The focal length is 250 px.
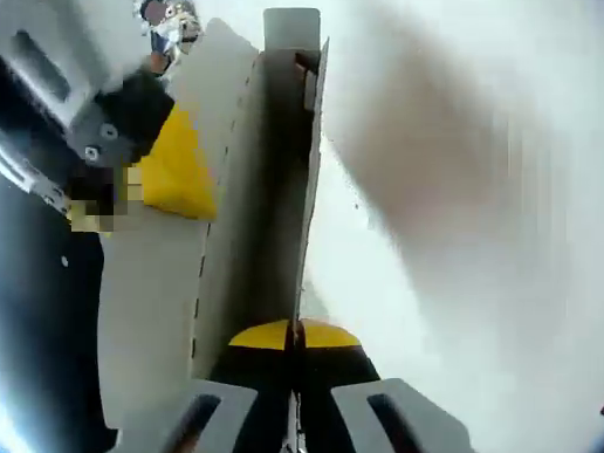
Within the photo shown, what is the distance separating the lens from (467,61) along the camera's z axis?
9.8 cm

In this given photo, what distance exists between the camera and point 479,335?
0.188m

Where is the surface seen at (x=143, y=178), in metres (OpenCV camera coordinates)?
(-0.055, -0.015, 0.071)

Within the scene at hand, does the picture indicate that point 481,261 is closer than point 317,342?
No

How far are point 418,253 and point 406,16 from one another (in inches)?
8.80

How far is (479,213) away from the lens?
0.484 ft

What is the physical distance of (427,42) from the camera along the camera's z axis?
11.4 centimetres

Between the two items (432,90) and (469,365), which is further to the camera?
(469,365)

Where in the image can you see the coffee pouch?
(287, 158)

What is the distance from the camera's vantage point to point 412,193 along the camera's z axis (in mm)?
213

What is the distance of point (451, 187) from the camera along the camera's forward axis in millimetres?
165

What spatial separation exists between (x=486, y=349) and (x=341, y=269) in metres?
0.260

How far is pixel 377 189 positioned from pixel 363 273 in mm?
167

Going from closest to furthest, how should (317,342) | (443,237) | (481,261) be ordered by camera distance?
1. (317,342)
2. (481,261)
3. (443,237)

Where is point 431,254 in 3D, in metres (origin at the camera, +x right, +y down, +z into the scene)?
(0.129, 0.030, 0.223)

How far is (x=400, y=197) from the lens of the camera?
23.3 centimetres

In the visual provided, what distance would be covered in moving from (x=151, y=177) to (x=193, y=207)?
25 millimetres

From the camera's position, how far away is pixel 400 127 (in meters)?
0.186
